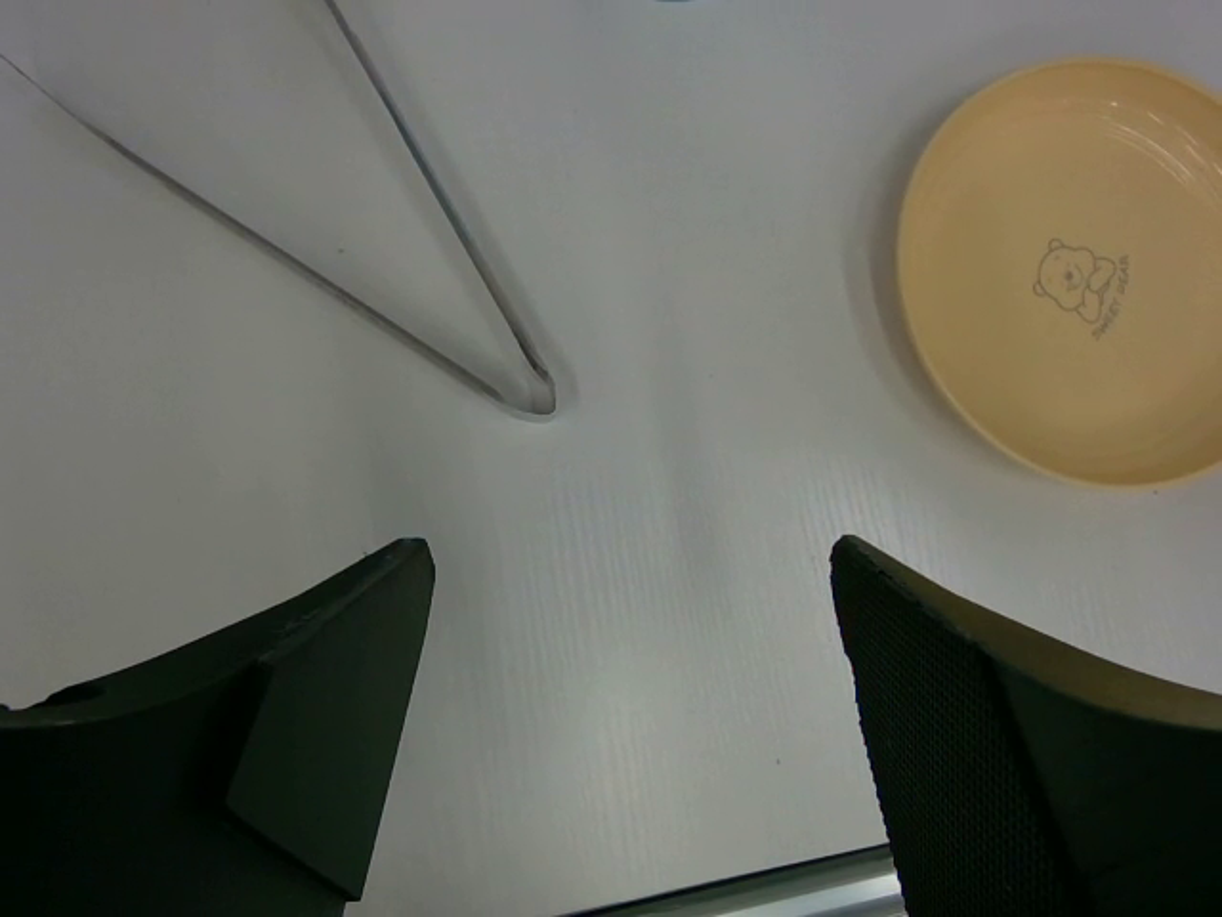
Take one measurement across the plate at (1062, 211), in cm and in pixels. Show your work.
Real size ≈ 18.9 cm
Edges: (1059, 63), (1059, 474)
Size in the image = 474 - 63 = 411 px
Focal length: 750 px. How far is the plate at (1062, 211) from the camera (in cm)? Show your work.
Distance from the camera = focal length · real size / size in the image = 750 · 18.9 / 411 = 34.5 cm
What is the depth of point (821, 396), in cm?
34.4
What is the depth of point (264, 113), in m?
0.34
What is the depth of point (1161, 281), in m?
0.35
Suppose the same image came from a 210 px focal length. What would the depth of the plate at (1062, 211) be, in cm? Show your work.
Distance from the camera = focal length · real size / size in the image = 210 · 18.9 / 411 = 9.7 cm
